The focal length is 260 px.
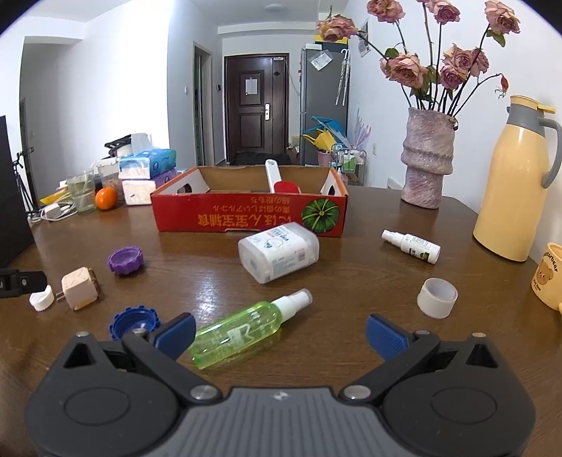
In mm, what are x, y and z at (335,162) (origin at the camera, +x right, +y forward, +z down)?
(468, 2158, -801)

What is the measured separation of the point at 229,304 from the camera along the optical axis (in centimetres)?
28.1

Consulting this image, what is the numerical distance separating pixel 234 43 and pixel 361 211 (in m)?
4.891

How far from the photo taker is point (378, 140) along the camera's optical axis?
1706 mm

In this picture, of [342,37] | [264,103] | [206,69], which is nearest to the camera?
[342,37]

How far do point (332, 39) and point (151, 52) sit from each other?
284.9cm

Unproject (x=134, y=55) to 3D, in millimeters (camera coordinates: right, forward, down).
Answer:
(-1678, 1947, -2253)

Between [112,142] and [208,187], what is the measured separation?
33.0cm

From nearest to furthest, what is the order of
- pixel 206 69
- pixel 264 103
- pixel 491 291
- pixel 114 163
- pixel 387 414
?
pixel 387 414 → pixel 491 291 → pixel 114 163 → pixel 206 69 → pixel 264 103

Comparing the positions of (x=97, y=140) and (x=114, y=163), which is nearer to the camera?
(x=114, y=163)

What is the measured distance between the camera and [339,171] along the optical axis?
2.025 meters

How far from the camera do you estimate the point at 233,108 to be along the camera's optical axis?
14.026 ft

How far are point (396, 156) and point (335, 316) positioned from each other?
1441 mm

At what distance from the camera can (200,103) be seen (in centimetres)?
338.7

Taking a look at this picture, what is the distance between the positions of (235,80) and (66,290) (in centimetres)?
499.6

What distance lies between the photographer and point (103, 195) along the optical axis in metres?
0.539

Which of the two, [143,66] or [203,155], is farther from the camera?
[203,155]

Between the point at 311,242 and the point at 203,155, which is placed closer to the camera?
the point at 311,242

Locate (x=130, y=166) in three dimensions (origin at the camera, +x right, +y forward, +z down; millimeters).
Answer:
(-366, 529, -211)

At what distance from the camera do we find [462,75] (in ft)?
1.077

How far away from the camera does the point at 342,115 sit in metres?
2.738

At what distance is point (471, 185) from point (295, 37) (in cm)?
454.0

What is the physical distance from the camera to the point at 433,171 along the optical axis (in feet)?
1.687
